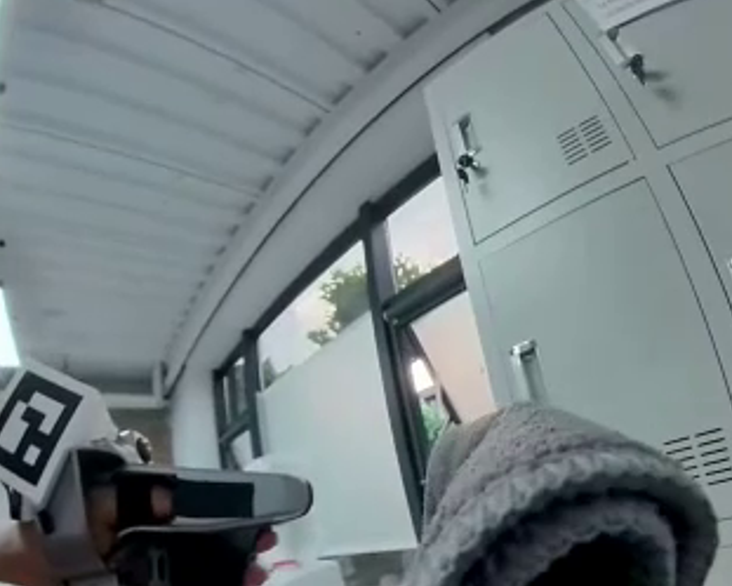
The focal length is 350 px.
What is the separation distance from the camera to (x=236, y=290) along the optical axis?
9.412 feet

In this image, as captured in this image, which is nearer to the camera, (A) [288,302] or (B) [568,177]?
(B) [568,177]

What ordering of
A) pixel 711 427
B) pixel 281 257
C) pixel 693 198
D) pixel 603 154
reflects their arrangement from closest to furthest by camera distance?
1. pixel 711 427
2. pixel 693 198
3. pixel 603 154
4. pixel 281 257

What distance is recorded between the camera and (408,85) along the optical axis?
1.649 m

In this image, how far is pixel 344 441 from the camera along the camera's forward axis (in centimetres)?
196.8

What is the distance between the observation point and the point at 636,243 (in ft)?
1.124

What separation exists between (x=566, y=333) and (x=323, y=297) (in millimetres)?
2152

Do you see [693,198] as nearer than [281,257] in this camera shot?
Yes

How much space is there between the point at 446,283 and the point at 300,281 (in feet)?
4.716

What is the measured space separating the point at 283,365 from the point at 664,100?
273.1cm

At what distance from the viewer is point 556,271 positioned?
41.9 centimetres

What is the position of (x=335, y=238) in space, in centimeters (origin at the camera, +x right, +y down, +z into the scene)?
(-19.6, -34.1, 244.2)

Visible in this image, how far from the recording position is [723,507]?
18.0 centimetres

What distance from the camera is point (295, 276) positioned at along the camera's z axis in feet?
9.023

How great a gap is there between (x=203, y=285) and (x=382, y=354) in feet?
6.735

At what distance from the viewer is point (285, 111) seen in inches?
77.94

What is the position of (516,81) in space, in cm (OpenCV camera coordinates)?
(22.4, -38.3, 57.7)

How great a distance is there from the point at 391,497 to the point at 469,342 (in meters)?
0.865

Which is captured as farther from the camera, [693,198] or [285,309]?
[285,309]

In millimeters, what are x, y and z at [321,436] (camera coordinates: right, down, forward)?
(-314, 854, 2176)

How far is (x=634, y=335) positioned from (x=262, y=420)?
2970 mm

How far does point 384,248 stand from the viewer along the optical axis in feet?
6.541

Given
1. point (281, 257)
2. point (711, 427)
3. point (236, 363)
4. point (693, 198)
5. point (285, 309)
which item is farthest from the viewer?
point (236, 363)
